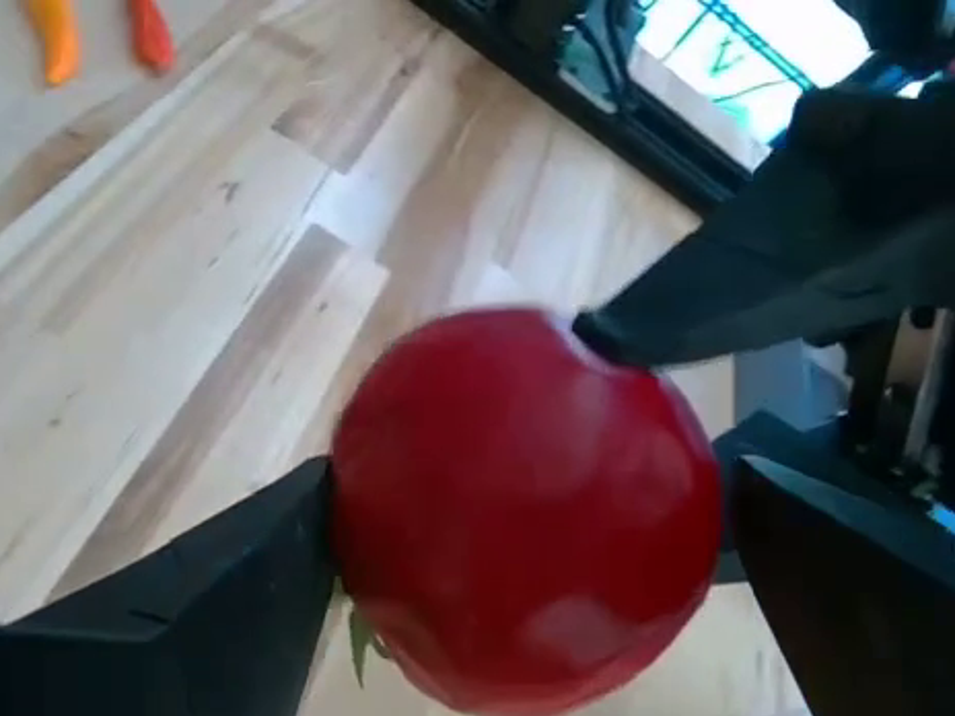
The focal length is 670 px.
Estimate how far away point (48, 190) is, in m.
0.261
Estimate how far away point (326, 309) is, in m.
0.302
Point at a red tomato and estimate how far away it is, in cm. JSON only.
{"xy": [525, 507], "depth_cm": 8.5}
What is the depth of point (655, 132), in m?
0.505
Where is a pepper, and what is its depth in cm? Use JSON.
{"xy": [64, 44], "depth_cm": 28.7}
